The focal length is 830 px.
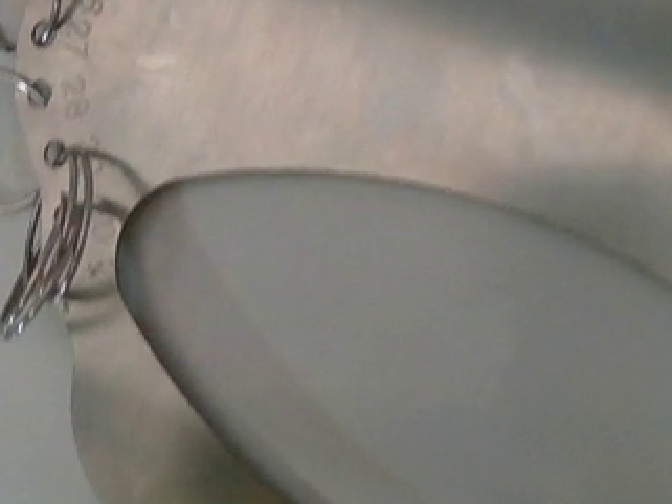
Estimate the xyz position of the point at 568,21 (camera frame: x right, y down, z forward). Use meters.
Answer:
(0.029, -0.029, 0.110)

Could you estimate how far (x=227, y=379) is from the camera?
0.394ft

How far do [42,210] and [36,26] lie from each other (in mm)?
30

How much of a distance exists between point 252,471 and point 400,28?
66 mm

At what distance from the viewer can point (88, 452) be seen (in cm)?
12.5

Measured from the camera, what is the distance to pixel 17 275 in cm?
13.0

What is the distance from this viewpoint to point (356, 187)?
0.117 meters

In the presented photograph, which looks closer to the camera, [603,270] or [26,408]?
[603,270]

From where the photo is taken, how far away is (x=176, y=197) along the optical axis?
124 millimetres

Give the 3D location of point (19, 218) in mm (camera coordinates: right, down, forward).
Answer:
(-52, -6, 131)

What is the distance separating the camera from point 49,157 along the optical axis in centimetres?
13.0

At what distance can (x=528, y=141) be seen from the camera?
111 millimetres

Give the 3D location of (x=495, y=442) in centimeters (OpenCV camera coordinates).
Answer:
(2.1, 2.5, 11.2)

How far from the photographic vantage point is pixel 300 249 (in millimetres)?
119

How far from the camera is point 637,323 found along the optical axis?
0.108m

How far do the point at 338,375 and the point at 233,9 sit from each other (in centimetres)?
5.6

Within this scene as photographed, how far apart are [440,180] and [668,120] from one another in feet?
0.093
